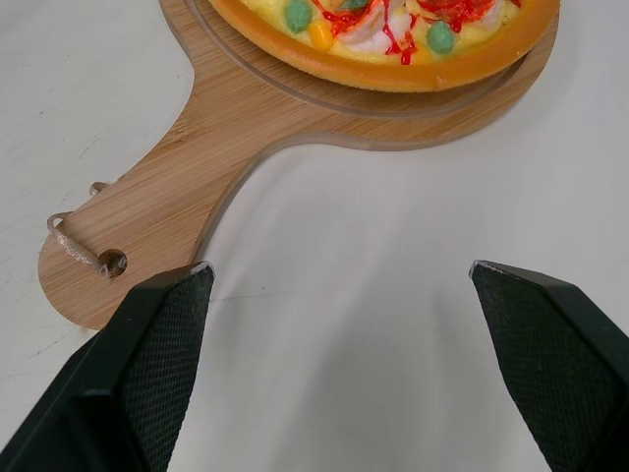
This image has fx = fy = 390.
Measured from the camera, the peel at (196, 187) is six inches away.
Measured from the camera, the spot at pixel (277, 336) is five inches away.
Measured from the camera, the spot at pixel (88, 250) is five inches away.
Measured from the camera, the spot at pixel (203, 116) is six inches away.
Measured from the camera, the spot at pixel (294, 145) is six inches away.
